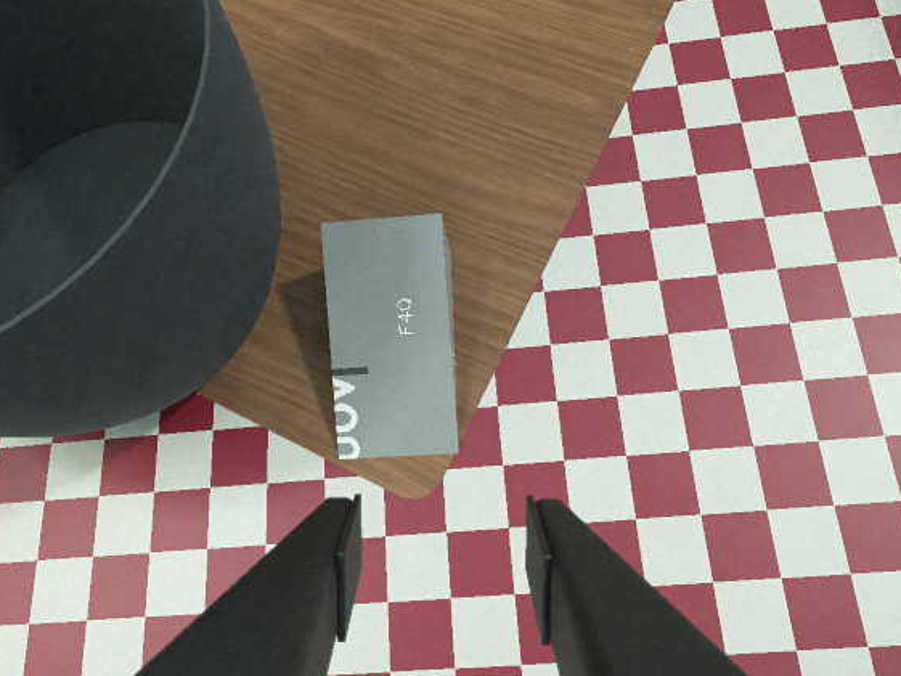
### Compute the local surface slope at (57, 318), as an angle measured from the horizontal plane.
approximately 90°

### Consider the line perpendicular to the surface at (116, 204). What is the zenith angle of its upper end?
approximately 0°

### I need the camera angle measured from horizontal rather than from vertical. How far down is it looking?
approximately 70°

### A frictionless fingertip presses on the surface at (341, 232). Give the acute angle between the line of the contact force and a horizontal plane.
approximately 66°

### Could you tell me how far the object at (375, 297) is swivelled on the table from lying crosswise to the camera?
approximately 88°

